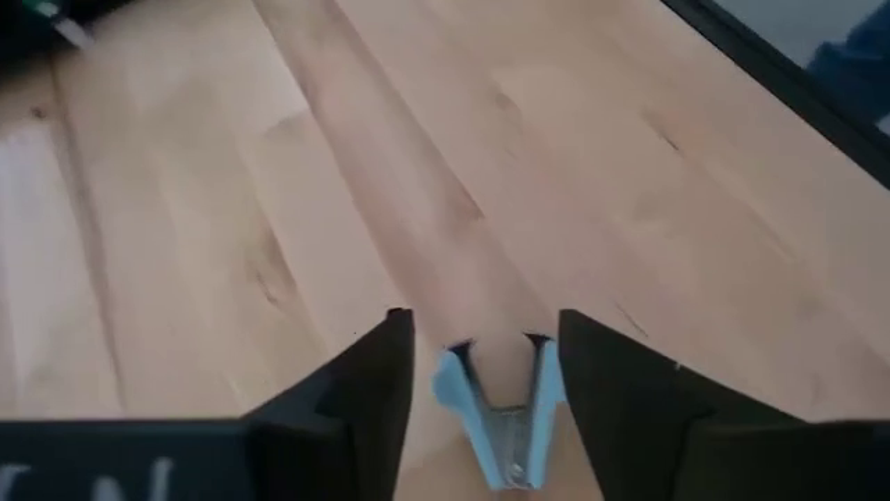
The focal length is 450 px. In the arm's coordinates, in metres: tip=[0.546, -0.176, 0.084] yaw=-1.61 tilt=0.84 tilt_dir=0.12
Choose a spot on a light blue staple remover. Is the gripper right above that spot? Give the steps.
Light blue staple remover: pixel (508, 430)
Spot straight below the gripper: (509, 392)
Gap right in the image ≈ -0.001 m
Gap up in the image ≈ -0.015 m
Image right, in the arm's axes = (cos(yaw), sin(yaw)) = (cos(-1.61), sin(-1.61)) = (-0.039, -0.999)
Image up, in the arm's axes = (-sin(yaw), cos(yaw)) = (0.999, -0.039)
Move = gap right × image right + gap up × image up = -0.001 × (-0.039, -0.999) + (-0.015) × (0.999, -0.039) = (-0.015, 0.002) m
Target = tip + move = (0.546, -0.176) + (-0.015, 0.002) = (0.531, -0.174) m
Distance to move = √((-0.015)² + 0.002²) = 0.015 m
Lined up (within 0.02 m)? 0.015 < 0.02, so yes
